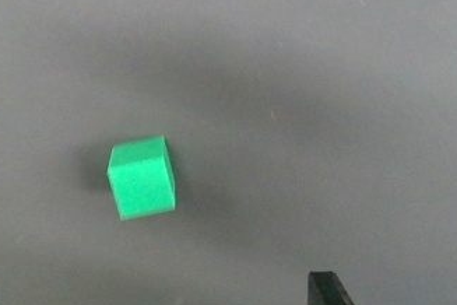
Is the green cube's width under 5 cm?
yes
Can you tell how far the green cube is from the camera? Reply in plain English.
32.7 cm, roughly.
